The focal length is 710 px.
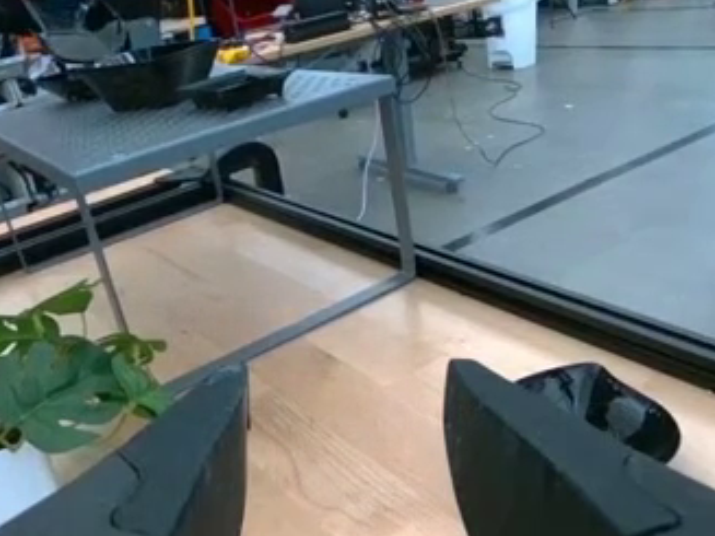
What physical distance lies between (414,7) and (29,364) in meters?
2.800

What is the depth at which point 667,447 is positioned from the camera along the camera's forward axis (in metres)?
0.324

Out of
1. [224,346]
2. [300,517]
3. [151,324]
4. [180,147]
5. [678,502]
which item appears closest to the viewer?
[678,502]

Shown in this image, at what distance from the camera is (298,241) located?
2.135 feet

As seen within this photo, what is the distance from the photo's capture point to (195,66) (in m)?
0.513

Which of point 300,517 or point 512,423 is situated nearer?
point 512,423

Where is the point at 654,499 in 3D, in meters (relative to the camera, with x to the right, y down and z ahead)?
(0.026, 0.021, 0.067)

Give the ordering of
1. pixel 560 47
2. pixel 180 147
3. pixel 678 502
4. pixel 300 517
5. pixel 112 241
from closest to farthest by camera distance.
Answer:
1. pixel 678 502
2. pixel 300 517
3. pixel 180 147
4. pixel 112 241
5. pixel 560 47

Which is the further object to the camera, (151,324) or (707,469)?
(151,324)

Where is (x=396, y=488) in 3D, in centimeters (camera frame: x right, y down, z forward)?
(1.8, 10.7, 34.7)

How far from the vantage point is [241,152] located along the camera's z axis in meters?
0.804

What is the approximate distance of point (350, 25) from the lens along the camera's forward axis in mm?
2715

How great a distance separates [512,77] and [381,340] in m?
4.613

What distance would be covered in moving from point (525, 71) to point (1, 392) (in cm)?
492.6

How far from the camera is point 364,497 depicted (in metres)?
0.343

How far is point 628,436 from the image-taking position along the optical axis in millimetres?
324

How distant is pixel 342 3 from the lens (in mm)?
3190

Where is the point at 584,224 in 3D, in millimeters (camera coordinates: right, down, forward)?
(820, -161, 2707)

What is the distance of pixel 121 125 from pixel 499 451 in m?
0.441

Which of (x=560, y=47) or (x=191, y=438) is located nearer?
(x=191, y=438)

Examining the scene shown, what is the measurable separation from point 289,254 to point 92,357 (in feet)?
1.087

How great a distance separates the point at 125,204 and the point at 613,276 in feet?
6.172

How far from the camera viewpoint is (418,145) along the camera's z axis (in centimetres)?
376.3
